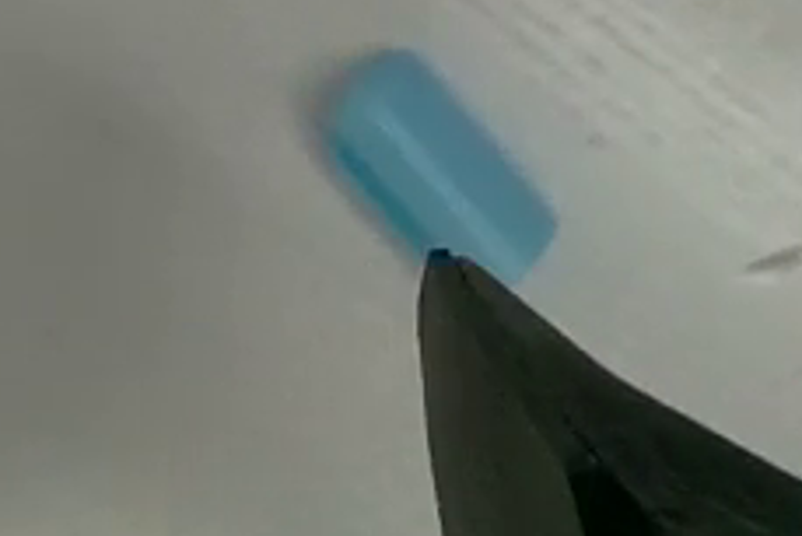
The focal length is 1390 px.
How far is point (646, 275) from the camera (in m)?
0.234
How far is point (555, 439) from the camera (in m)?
0.093
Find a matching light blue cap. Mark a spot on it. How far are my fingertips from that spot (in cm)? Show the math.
Where the fingertips would meet: pixel (182, 287), depth ≈ 14.9 cm
Matching light blue cap: pixel (415, 152), depth ≈ 22.5 cm
Ahead = object depth − fingertip depth = 22.5 − 14.9 = 7.6 cm
Right of the fingertips ≈ 3.5 cm
Down from the fingertips ≈ -1.2 cm
Straight-line distance = √(ahead² + right² + down²) = √(7.6² + 3.5² + (-1.2)²) = 8.5 cm
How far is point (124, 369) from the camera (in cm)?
24.4
